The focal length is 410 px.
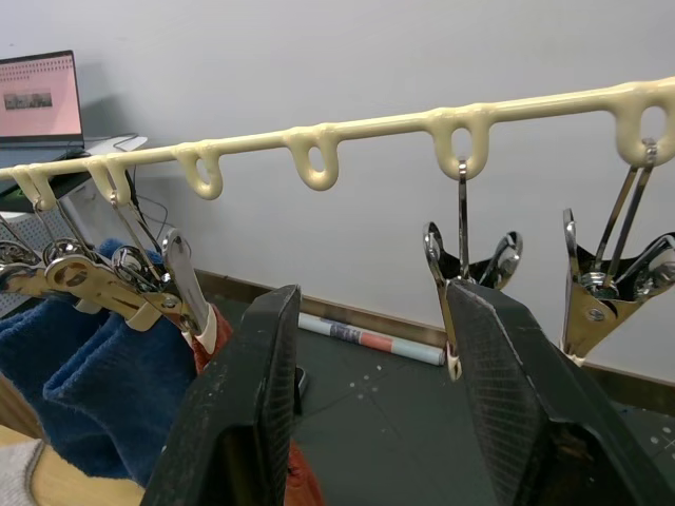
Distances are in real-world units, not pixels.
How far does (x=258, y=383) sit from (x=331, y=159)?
10.7 cm

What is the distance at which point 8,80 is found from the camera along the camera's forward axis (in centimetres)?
110.6

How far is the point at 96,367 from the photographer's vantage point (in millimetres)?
183

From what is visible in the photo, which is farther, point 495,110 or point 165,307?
point 165,307

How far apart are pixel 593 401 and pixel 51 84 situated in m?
1.388

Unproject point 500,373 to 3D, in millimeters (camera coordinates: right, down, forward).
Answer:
(28, 22, 74)

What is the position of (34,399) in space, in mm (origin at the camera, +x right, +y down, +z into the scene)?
(-147, 70, 195)

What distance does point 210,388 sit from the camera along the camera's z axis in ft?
0.213

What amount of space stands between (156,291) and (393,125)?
12.3 cm

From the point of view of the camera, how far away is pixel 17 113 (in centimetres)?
111.3

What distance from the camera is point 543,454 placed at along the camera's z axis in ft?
0.204

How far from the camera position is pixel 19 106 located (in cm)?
111.0

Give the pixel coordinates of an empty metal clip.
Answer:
(464,264)

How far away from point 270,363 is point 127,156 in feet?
0.441

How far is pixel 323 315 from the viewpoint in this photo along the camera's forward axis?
1.263 m

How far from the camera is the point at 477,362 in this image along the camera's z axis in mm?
86

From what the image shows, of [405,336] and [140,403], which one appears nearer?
[140,403]

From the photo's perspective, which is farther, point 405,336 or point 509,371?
point 405,336
